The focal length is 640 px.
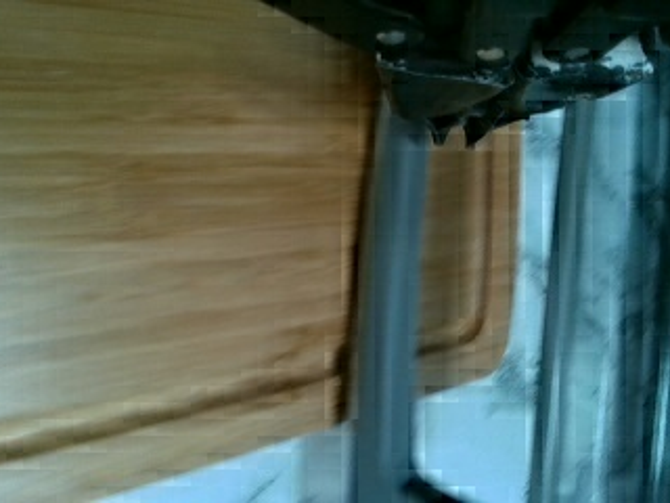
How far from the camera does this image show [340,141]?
20.4 cm

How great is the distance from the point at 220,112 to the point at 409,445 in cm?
11.1

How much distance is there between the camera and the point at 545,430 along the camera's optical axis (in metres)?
0.291

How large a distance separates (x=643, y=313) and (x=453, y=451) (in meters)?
0.130

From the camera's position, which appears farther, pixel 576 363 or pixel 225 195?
pixel 576 363

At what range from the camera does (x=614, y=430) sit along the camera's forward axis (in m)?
0.312

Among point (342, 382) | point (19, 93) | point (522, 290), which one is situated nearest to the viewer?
point (19, 93)

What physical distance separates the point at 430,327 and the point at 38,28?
0.491ft

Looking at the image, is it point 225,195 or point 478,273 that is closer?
point 225,195

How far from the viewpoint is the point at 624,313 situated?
0.315 metres

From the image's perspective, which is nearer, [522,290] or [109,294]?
[109,294]

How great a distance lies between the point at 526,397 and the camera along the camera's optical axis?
11.21 inches

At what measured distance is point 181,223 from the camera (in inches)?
6.86

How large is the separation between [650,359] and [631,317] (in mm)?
22

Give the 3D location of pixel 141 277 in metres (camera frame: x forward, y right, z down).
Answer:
(0.168, -0.050, 0.007)

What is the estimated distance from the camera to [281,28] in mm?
192

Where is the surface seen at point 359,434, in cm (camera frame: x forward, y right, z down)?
(19.1, 0.7, 5.4)

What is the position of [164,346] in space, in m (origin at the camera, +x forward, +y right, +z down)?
(0.171, -0.045, 0.025)

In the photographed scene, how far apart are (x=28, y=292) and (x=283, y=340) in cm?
7.1

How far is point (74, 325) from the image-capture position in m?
0.159

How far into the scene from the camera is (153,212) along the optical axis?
17.0cm

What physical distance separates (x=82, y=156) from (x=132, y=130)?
0.047ft

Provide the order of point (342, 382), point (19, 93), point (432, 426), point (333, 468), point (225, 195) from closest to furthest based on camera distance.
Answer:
point (19, 93)
point (225, 195)
point (342, 382)
point (333, 468)
point (432, 426)
